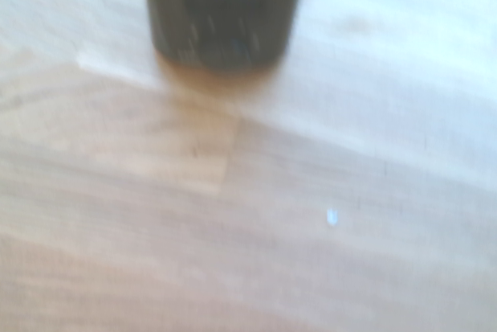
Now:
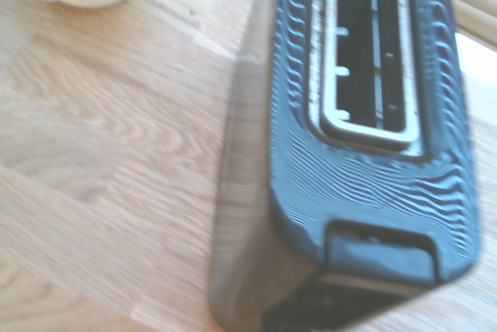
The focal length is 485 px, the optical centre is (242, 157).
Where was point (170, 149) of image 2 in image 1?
out of view
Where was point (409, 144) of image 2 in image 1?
out of view
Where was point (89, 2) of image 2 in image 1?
out of view
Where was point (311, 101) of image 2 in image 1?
out of view
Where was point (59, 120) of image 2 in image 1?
out of view
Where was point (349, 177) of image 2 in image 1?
out of view
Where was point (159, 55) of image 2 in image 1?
out of view
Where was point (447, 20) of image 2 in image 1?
out of view
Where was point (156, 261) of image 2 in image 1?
[97, 13]
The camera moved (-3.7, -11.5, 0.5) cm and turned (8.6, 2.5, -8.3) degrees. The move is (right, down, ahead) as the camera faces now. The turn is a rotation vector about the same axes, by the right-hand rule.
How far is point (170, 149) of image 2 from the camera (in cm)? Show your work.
Match in image 1: out of view, so can't triangulate
Depth ≈ 32.2 cm
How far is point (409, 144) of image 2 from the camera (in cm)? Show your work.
Match in image 1: out of view, so can't triangulate
Depth ≈ 18.4 cm
